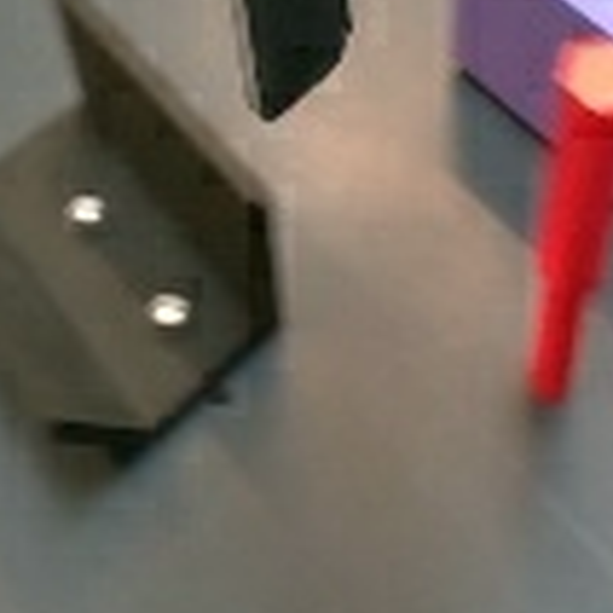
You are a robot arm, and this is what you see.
Operator: how far between the spot at (263, 448) and the spot at (303, 546)
(in cm)
Robot: 3.1 cm
Operator: Is the spot at (263, 448) farther from the camera than the spot at (31, 124), or is it the other way around?
Robot: The spot at (31, 124)
Operator: depth of the spot at (37, 465)
(in cm)
Robot: 30.6 cm
Operator: How long would a straight line from the spot at (228, 199) to the spot at (31, 245) be, in cm?
Robot: 8.7 cm
